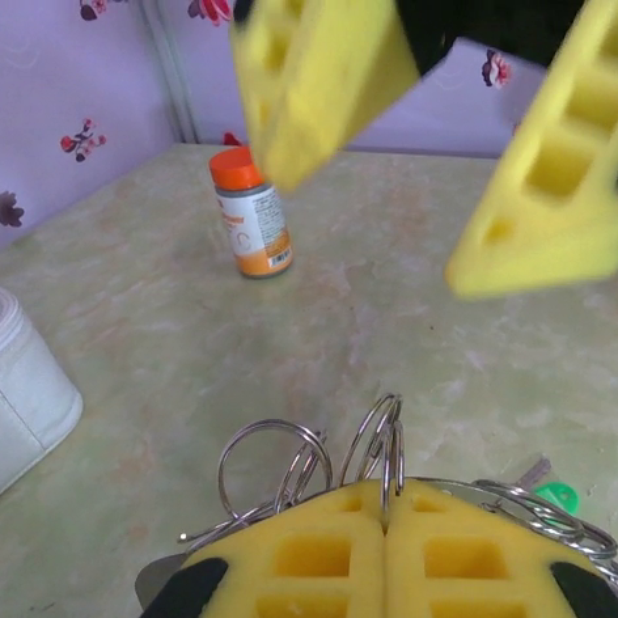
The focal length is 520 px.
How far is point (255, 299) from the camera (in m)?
0.456
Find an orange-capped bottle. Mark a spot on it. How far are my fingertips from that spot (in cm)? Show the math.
Where the fingertips would meet: at (385, 474), depth: about 9.5 cm
Orange-capped bottle: at (250, 202), depth: about 43.3 cm
Forward = object depth - fingertip depth = 43.3 - 9.5 = 33.8 cm
Right of the fingertips: about -11.0 cm
Down from the fingertips: about -12.4 cm
Distance = sqrt(forward^2 + right^2 + down^2) = sqrt(33.8^2 + (-11.0)^2 + (-12.4)^2) = 37.6 cm
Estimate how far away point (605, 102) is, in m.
0.086
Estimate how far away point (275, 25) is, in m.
0.120
